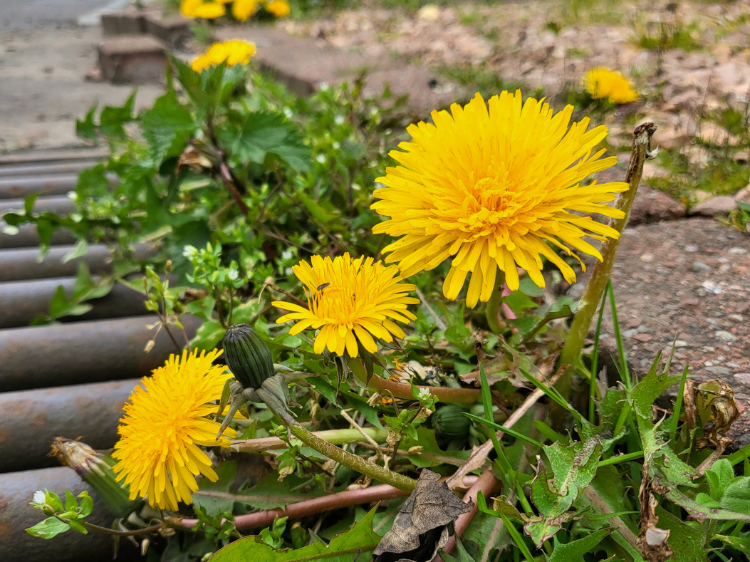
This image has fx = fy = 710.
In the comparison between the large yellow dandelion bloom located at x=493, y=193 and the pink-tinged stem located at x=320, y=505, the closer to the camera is the large yellow dandelion bloom.
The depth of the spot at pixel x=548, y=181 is 119 mm.
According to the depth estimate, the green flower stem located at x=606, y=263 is 138 mm from the camera.
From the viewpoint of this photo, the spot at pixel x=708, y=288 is 173 mm away.
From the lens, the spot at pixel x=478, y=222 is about 119 mm away.
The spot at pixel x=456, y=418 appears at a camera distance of 151 mm.
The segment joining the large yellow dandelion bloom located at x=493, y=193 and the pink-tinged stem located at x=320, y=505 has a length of 70 mm.
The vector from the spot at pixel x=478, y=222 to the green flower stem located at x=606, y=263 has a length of 35 mm.
